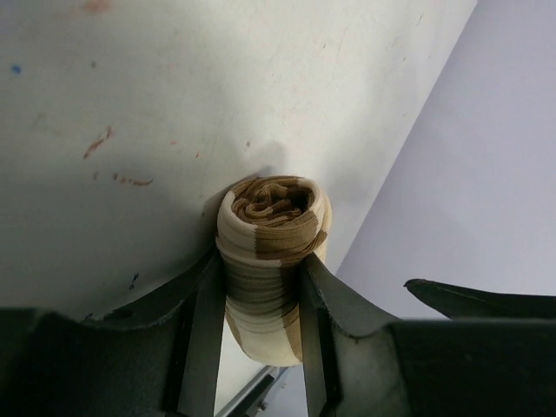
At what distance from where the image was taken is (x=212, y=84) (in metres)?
0.097

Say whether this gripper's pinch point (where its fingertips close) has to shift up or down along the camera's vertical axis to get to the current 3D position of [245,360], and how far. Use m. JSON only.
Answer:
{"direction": "down", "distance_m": 0.115}

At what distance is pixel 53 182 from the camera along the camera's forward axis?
7.1 centimetres

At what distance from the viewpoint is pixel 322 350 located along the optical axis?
6.9cm

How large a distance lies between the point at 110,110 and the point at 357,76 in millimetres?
158

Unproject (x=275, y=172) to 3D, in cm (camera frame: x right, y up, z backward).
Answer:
(0.0, 1.8, -16.4)

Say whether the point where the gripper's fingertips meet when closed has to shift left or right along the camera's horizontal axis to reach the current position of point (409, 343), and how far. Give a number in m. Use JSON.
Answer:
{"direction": "right", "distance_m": 0.019}

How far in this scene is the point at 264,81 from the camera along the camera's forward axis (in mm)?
119

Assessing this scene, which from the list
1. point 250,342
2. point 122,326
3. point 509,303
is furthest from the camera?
point 509,303

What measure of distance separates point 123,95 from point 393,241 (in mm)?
536

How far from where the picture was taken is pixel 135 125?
8.1 cm

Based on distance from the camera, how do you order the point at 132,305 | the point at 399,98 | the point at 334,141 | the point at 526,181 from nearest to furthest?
the point at 132,305
the point at 334,141
the point at 399,98
the point at 526,181

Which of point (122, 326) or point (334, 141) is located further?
point (334, 141)

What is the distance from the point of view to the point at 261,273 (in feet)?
0.406

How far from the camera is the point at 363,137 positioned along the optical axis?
278mm

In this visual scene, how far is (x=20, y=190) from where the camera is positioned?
0.066 meters

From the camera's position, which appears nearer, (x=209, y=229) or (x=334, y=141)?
(x=209, y=229)

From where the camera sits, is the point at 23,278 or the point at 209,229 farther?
the point at 209,229

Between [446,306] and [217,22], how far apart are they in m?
0.187

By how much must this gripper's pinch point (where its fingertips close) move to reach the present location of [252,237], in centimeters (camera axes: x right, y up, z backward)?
(-0.3, 0.8, 3.1)

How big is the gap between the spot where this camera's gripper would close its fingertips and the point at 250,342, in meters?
0.043

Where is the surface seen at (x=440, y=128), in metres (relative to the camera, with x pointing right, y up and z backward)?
(0.257, 0.130, -0.531)

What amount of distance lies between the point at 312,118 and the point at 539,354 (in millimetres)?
151

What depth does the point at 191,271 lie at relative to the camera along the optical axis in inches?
4.25

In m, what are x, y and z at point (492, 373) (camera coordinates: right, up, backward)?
(0.019, -0.015, -0.030)

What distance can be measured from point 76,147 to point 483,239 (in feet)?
1.848

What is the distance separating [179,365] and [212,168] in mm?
65
